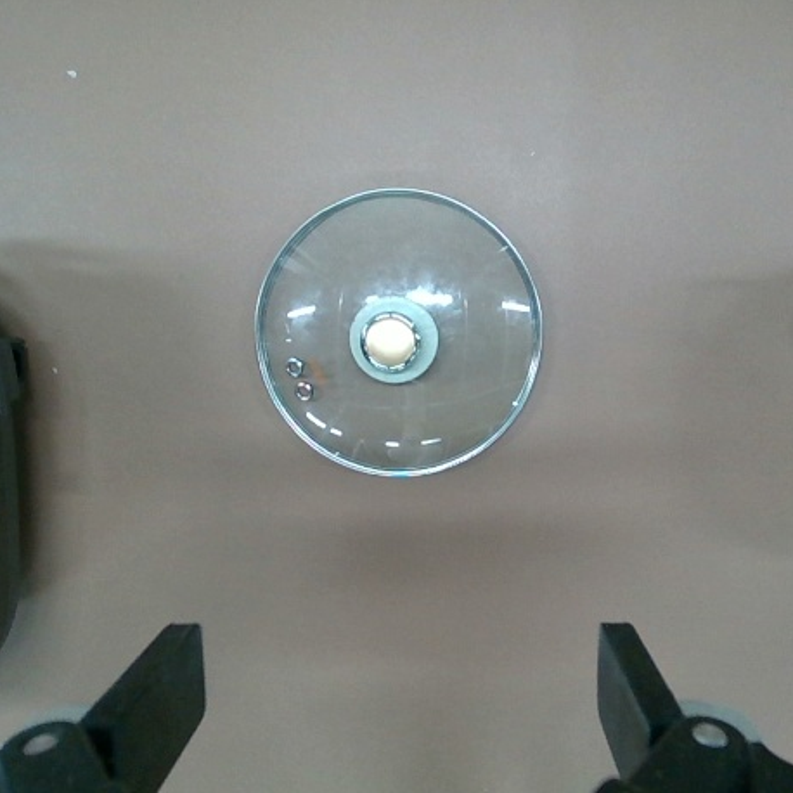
Compared with the fingertips, the lid located at (399,333) sits off to the side by 2.5 cm to the left.
The lid located at (399,333) is at a depth of 50.6 cm.
Per the wrist feed, pointing the jaws at the lid located at (399,333) needs a move up.
